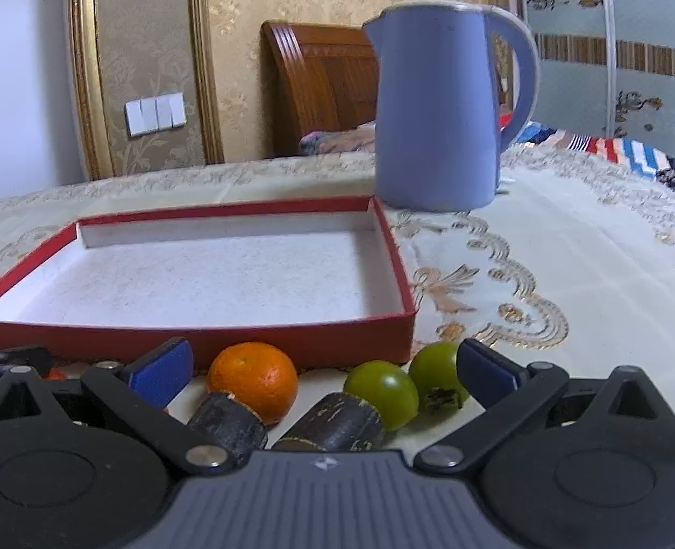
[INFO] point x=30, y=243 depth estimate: 407 mm
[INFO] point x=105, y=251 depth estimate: 365 mm
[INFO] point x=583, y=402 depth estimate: 78 mm
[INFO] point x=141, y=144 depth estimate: 947 mm
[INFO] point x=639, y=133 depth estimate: 2455 mm
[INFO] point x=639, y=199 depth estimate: 432 mm
